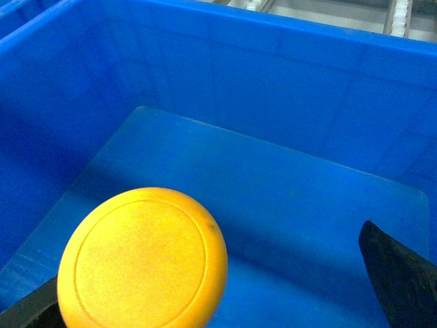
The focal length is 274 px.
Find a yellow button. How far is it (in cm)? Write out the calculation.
Location: (142, 259)
Endpoints: (62, 257), (227, 257)
Span in pixels = 227 - 62 = 165 px
Physical span ≈ 4.1 cm
Distance from the camera = focal length * physical span / span in pixels = 274 * 4.1 / 165 = 6.8 cm
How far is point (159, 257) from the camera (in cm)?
6.6
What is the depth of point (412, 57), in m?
0.204
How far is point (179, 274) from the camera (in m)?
0.065
